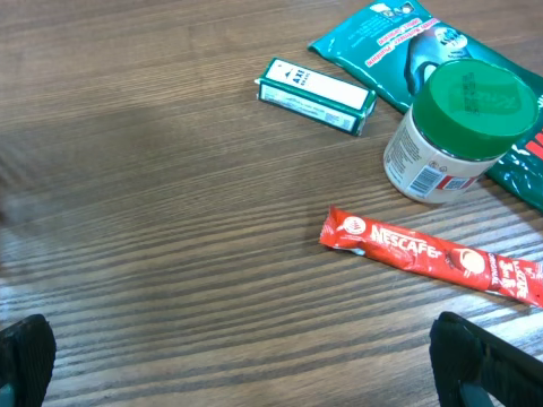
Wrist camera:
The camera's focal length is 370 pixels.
If the image were rotated by four quarter turns, would the green packet at pixel [393, 43] sit on the right or left?
Answer: Right.
If air were blown at the lid at pixel [475, 111] from the photo's middle outward, which way would the lid at pixel [475, 111] be pushed, left or right?
Answer: Right.
